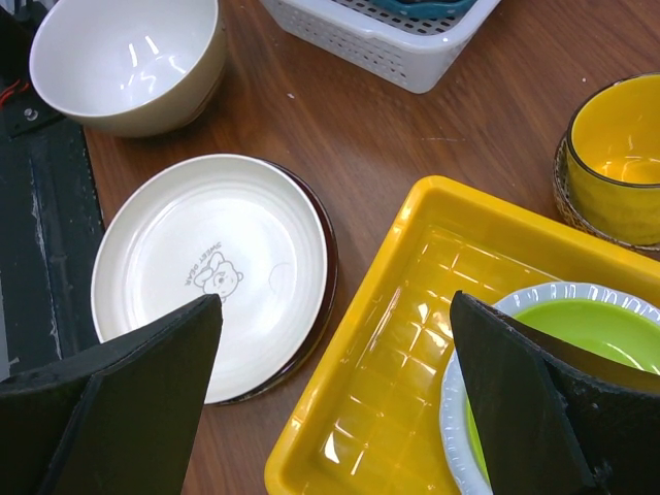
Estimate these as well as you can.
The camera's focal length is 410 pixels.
- After a quarter turn to the left, which edge would the yellow mug be closer to, the bottom or top? Return JSON.
- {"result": "top"}
- In the camera image, with column numbers increasing rightward, does the yellow mug have a smaller or larger column number than the gripper? Return JSON.
- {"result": "larger"}
